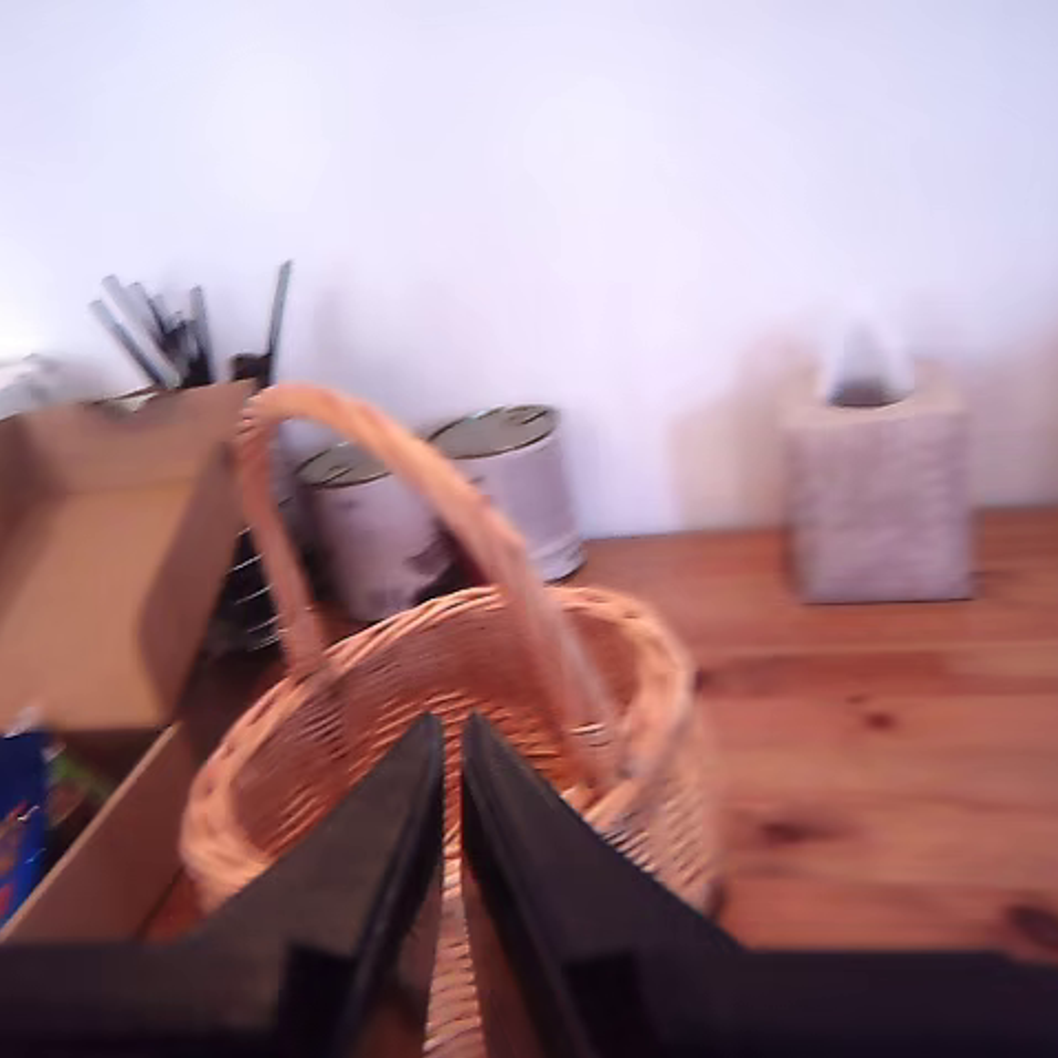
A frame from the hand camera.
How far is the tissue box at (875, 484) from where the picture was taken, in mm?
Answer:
597 millimetres
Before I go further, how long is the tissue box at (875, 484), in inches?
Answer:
6.6 inches
